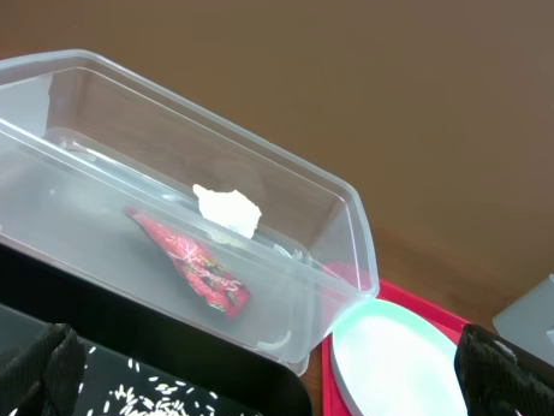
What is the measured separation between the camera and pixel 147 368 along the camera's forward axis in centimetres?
25.7

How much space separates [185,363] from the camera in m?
0.260

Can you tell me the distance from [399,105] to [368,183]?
0.130 m

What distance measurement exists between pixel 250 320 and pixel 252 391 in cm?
4.8

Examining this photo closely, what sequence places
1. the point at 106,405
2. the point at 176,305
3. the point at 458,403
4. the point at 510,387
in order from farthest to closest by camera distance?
the point at 458,403 > the point at 176,305 > the point at 106,405 > the point at 510,387

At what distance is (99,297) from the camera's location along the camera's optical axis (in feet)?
0.798

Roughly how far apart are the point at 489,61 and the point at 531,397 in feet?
1.911

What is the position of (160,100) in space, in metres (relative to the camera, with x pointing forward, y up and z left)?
(0.389, 0.108, 0.117)

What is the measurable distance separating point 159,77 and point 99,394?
0.462 metres

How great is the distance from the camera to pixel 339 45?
538 mm

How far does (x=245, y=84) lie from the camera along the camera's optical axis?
56.9 cm

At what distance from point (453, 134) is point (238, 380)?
492 mm

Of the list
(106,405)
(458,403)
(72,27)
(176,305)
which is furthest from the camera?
(72,27)

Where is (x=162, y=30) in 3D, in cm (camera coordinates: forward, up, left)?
(54.0, 24.8, 16.0)

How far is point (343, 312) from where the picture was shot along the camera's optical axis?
0.273m

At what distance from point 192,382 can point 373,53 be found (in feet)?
1.552

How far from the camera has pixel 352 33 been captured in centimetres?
52.9

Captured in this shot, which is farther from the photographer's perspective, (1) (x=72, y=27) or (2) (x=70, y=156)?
(1) (x=72, y=27)

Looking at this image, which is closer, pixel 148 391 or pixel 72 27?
pixel 148 391

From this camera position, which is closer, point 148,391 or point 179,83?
point 148,391

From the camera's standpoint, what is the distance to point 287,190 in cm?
42.1

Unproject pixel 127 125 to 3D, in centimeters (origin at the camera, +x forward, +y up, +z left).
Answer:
(40.3, 8.6, 15.6)

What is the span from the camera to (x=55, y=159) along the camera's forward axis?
9.02 inches
